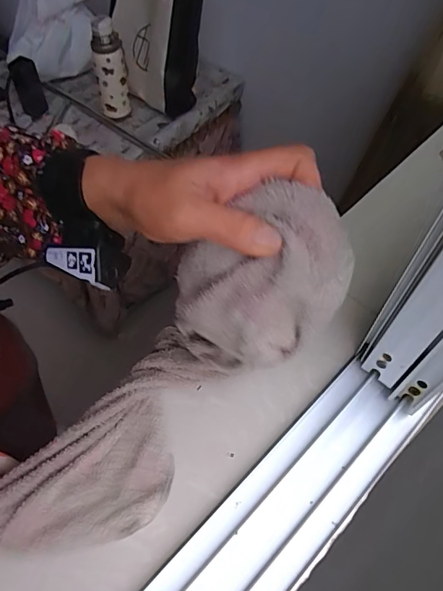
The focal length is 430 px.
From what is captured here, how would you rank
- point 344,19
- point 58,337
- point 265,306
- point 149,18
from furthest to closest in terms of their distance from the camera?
point 58,337, point 149,18, point 344,19, point 265,306

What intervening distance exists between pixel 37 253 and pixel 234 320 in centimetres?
19.2

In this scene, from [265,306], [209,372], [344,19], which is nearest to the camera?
[265,306]

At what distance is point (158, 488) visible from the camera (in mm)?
291

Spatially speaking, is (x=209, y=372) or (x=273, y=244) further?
(x=209, y=372)

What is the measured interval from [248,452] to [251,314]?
12.6cm

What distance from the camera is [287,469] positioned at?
315mm

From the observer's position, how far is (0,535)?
9.76 inches

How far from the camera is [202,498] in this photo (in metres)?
0.295

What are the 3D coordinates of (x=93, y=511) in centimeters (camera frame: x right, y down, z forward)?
(-8.7, 14.8, 26.8)

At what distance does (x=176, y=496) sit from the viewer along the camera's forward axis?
29.5 centimetres

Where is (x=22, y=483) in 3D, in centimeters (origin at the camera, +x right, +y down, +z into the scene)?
(-13.7, 12.9, 26.9)

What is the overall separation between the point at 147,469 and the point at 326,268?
0.615 ft

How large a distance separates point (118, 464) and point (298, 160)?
23.7cm

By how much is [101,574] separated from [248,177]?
271mm

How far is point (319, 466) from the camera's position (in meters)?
0.322

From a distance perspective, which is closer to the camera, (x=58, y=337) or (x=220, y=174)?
(x=220, y=174)

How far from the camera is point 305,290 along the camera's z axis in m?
0.246

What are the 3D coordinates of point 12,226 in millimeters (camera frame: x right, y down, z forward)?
(-164, -53, 336)

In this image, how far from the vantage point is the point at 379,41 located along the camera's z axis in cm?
116.2

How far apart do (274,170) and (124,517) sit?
241 mm

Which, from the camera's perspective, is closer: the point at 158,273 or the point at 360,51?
the point at 360,51

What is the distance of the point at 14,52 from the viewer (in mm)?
1302
